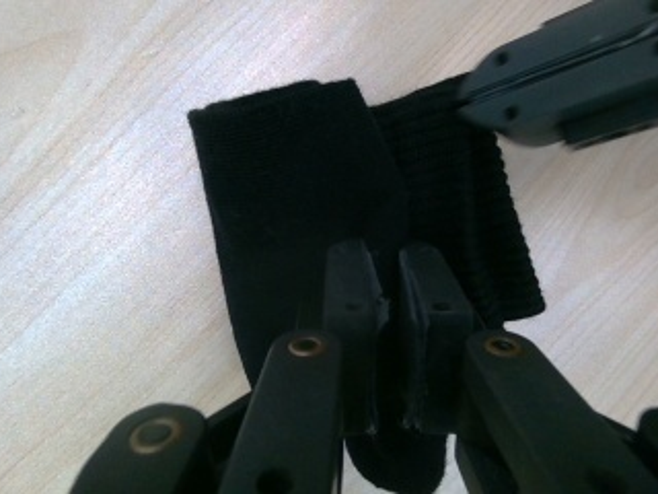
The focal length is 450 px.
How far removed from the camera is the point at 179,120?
13.4cm

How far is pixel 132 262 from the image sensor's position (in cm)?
13.3

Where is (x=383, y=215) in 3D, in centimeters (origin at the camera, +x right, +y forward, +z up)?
(1.2, 9.7, 0.7)

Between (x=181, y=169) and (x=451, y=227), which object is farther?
(x=181, y=169)

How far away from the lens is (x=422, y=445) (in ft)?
0.268

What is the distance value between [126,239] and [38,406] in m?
0.054

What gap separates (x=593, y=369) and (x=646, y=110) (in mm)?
115

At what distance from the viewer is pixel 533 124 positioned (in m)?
0.093

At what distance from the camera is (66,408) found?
131 mm

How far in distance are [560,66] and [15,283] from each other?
14.7cm

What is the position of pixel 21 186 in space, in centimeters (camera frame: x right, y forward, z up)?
(-8.6, 12.6, 1.7)

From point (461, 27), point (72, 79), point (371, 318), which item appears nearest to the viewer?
point (371, 318)

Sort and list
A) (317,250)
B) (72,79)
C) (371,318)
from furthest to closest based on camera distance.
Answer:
(72,79)
(317,250)
(371,318)

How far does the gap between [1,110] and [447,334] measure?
5.22 inches

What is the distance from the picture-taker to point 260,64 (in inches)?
5.44

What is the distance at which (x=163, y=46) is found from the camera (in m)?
0.132

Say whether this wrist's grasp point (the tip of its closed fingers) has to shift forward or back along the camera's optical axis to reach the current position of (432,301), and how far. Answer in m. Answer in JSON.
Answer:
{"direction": "back", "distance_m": 0.038}

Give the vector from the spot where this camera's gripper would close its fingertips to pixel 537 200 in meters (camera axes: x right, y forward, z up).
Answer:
(0.063, 0.045, 0.024)

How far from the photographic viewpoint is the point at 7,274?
12.6cm

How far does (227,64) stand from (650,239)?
0.548 feet

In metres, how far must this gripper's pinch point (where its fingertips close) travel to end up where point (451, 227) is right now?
0.023

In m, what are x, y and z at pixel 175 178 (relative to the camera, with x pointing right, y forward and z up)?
(-0.046, 0.134, 0.021)

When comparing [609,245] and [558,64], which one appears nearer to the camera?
[558,64]

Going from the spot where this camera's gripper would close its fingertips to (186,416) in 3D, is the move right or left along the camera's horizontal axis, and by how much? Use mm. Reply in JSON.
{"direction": "left", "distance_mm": 30}

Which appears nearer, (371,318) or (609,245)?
(371,318)

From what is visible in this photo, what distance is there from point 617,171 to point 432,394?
0.452ft

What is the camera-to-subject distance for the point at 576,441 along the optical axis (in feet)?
0.160
